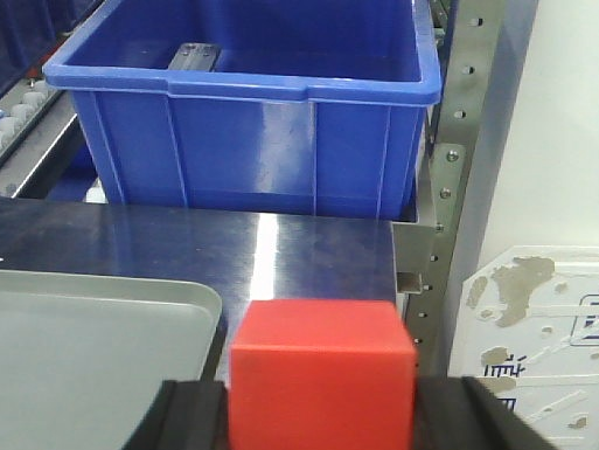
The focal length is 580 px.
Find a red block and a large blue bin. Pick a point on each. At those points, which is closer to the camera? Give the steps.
Red block: at (321, 368), depth ~ 10.0 cm
Large blue bin: at (303, 122), depth ~ 51.8 cm
Comparison: 10.0 < 51.8
Closer: red block
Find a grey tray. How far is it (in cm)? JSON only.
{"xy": [58, 359], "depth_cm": 39.5}
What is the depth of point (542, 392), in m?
0.943
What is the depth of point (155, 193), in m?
0.585
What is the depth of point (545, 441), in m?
0.088
